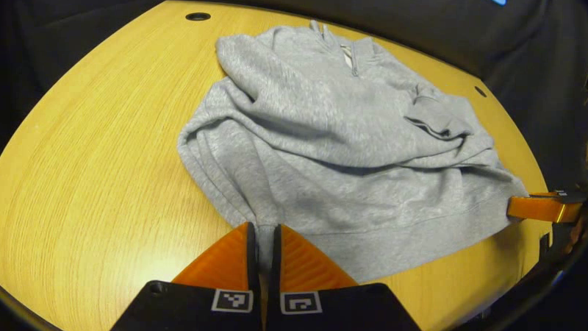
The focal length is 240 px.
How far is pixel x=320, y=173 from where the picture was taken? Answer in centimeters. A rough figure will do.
roughly 21 cm
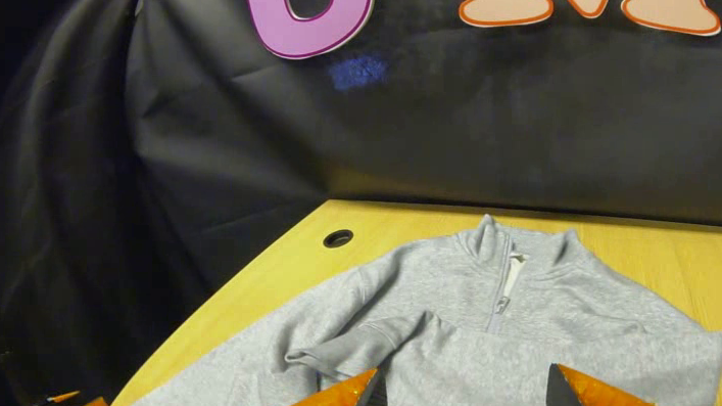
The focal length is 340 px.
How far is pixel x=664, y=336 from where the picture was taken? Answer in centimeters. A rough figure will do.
roughly 17 cm
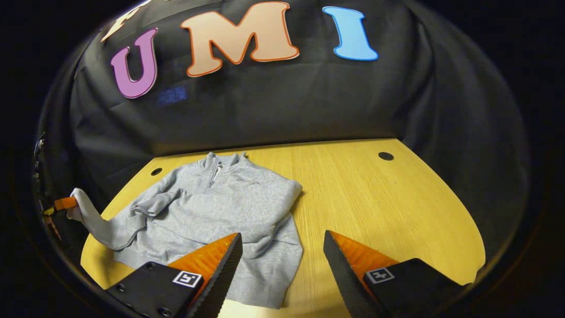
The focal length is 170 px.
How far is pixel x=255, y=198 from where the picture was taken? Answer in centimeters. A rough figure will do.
roughly 33 cm
